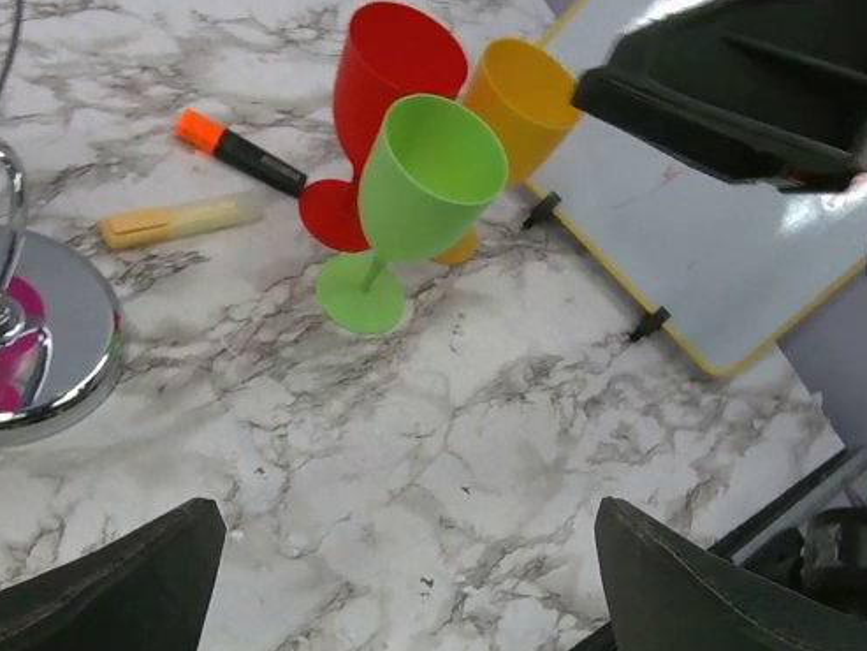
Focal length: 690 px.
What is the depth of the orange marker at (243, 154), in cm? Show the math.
Actual size ≈ 10.6 cm
Edges: (178, 122), (304, 184)
Apparent size = √((304 − 178)² + (184 − 122)²) = 140 px
Distance = focal length × actual size / apparent size = 690 × 10.6 / 140 = 52.2 cm
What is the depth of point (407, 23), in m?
0.46
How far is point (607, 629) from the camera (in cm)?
52.6
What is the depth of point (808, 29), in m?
0.21
